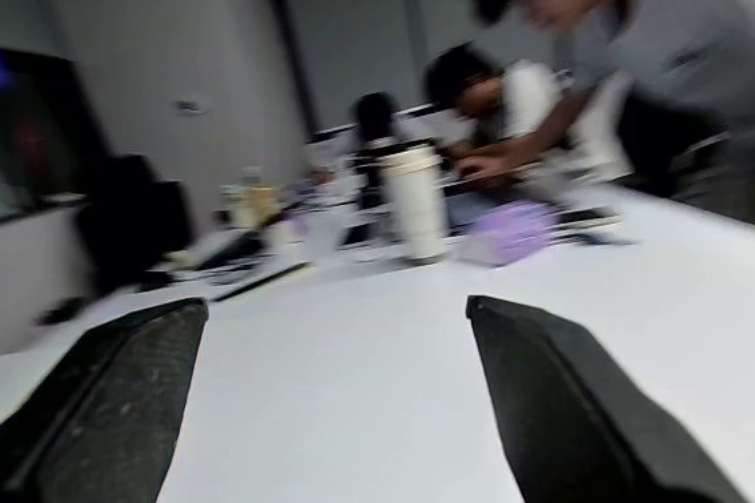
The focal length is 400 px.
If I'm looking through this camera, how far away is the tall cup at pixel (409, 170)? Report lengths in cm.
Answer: 61.1 centimetres from the camera.
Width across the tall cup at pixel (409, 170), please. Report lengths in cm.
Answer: Looks like 8.3 centimetres.
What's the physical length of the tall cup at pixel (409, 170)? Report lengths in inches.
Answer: Maybe 7.2 inches.
